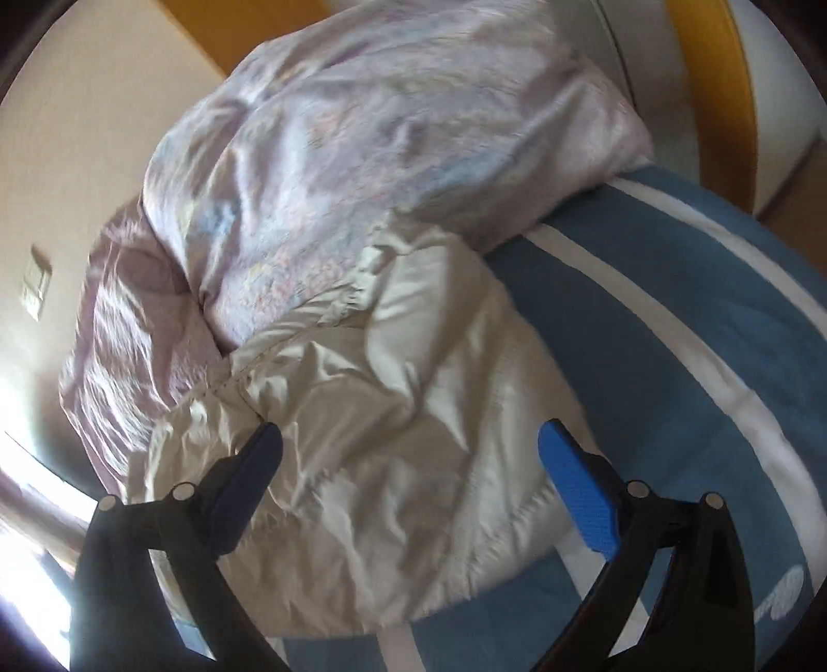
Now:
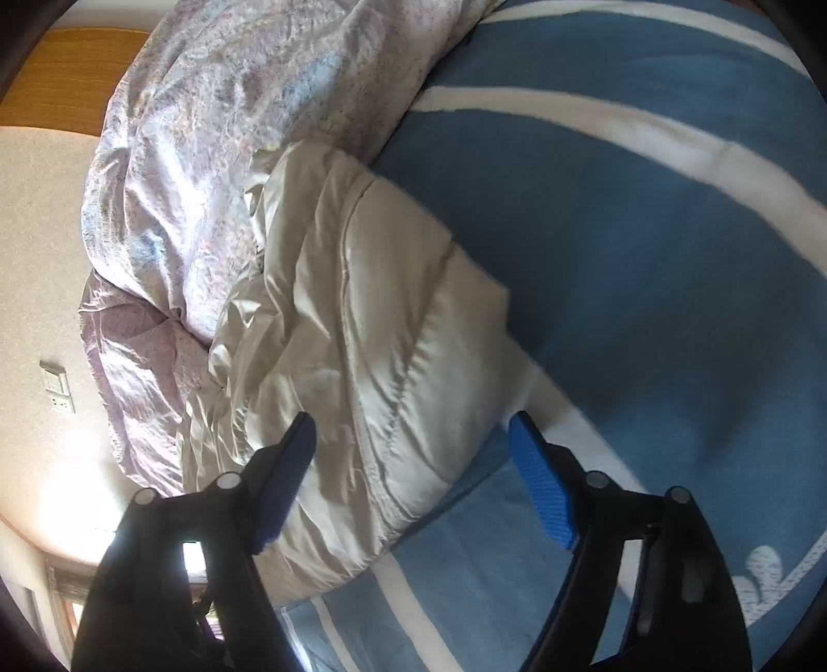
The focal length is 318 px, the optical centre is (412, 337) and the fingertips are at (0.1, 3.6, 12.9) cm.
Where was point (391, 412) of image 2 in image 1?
[508, 521]
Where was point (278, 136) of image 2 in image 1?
[414, 201]
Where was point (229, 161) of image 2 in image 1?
[359, 197]
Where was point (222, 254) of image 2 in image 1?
[295, 275]
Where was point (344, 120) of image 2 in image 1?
[474, 221]
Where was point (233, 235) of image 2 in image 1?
[317, 265]
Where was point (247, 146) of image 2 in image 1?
[383, 194]
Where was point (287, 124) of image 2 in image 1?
[427, 195]
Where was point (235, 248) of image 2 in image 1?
[312, 278]
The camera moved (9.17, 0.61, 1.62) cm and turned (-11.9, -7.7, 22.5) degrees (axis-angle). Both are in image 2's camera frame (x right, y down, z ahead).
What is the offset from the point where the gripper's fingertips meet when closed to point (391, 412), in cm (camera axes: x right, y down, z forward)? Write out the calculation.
Match in image 1: (508, 521)
Lens distortion: too large to triangulate
Depth by eye ≈ 10.5 cm
Right of the camera = (x - centre x) * depth / focal length = (391 - 412) * 10.5 / 318 = -0.7 cm
Down from the camera = (y - centre y) * depth / focal length = (412 - 337) * 10.5 / 318 = 2.5 cm
From the fingertips = (right, down, depth) - fingertips = (-0.7, 2.5, 10.5) - (0.1, 3.6, 12.9) = (-0.8, -1.1, -2.4) cm
Between the fingers? maybe
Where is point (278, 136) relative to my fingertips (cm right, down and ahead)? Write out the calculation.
Match in image 1: (414, 201)
Lens distortion: too large to triangulate
Depth by eye ≈ 20.9 cm
Right of the camera ≈ -11.1 cm
Down from the camera ≈ -16.7 cm
From the fingertips = (right, down, depth) - fingertips = (-11.1, -16.7, 20.9) - (0.1, 3.6, 12.9) = (-11.2, -20.3, 8.0) cm
Between the fingers? no
